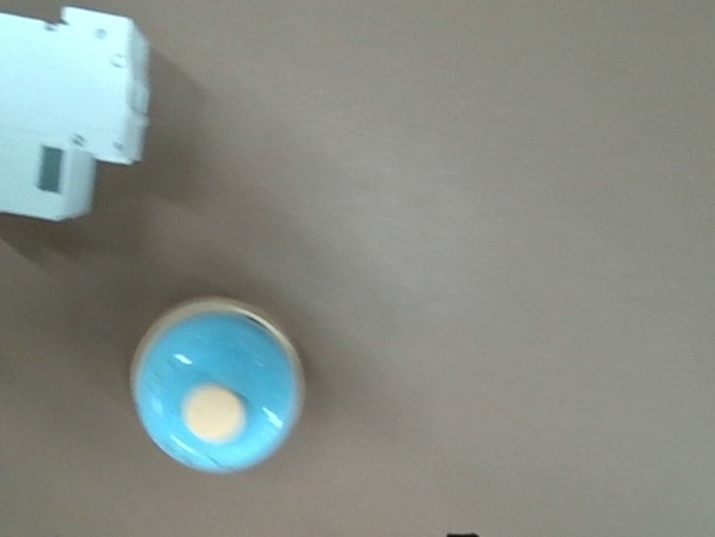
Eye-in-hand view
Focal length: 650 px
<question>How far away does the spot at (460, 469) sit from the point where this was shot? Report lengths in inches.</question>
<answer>10.8</answer>
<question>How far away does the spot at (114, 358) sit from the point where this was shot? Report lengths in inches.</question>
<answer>9.7</answer>
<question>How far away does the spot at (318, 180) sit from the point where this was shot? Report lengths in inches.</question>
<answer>9.8</answer>
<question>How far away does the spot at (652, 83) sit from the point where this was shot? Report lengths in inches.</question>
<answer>10.4</answer>
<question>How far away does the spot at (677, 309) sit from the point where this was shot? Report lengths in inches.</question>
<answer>11.0</answer>
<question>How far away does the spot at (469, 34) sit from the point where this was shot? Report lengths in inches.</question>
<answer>9.9</answer>
